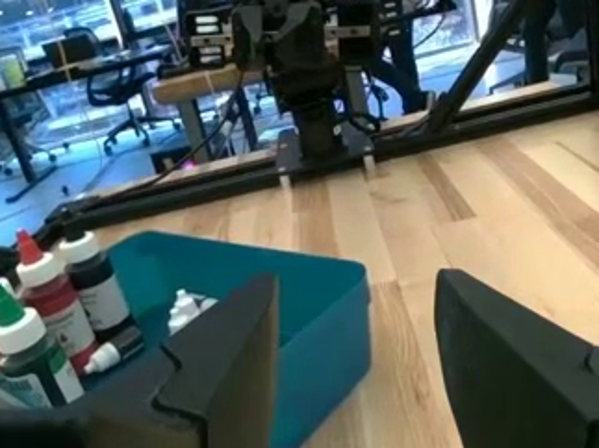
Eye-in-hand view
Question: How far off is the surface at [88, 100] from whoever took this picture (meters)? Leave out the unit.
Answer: 4.206

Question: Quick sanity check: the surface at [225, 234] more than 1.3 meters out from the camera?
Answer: No.

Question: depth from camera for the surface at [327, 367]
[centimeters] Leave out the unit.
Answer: 35.1

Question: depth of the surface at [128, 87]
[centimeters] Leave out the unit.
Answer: 423.4

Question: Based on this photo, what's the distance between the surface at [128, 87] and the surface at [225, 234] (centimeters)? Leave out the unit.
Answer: 387.1

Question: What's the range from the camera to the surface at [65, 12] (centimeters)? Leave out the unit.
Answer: 433.8

